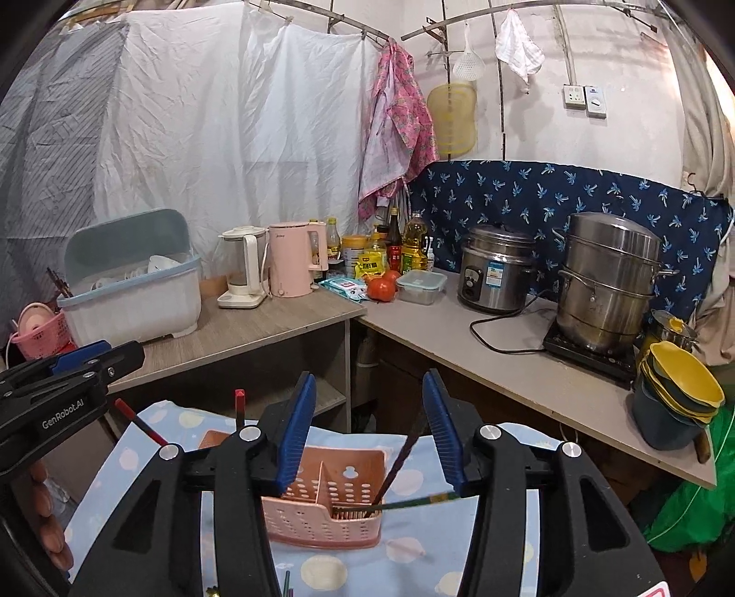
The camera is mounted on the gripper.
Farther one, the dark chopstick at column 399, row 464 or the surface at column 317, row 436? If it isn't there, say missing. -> The surface at column 317, row 436
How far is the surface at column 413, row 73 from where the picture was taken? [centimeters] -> 104.0 cm
